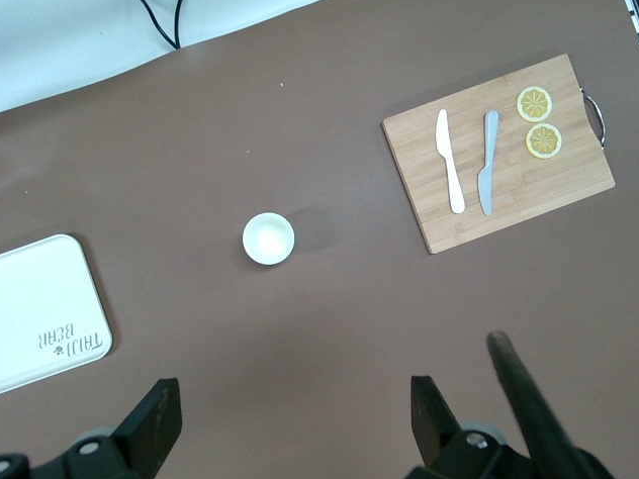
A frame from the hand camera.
How far away from the viewer does the tray seen at (46, 310) sit? Give it in m. Use a full sentence.
From the look of it, the tray seen at (46, 310) is 0.658 m from the camera.
So how far is the upright cup seen at (268, 238) from the tray seen at (46, 310)? Give it in m. Use a full sentence.
The distance separating the upright cup seen at (268, 238) and the tray seen at (46, 310) is roughly 0.411 m.
Let me know the depth of the point at (430, 450). Give it in m. Use a full sentence.
The depth of the point at (430, 450) is 0.122 m.
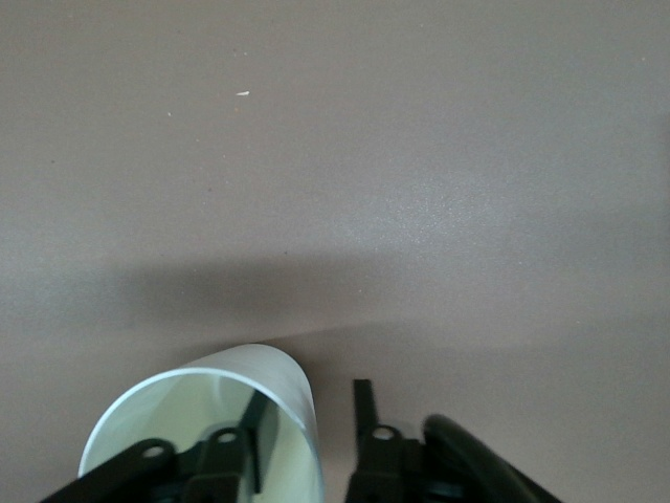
How far away from the viewer does the point at (341, 87) sit? Give it in m. Use a full sentence.
From the look of it, the point at (341, 87) is 0.204 m from the camera.
So how far is the point at (440, 239) from the point at (503, 369)? Give it in m. Use a full sentence.
The distance separating the point at (440, 239) and the point at (503, 369) is roughly 0.072 m.
Let me know the depth of the point at (624, 114). Give it in m. Use a full sentence.
The depth of the point at (624, 114) is 0.201 m.
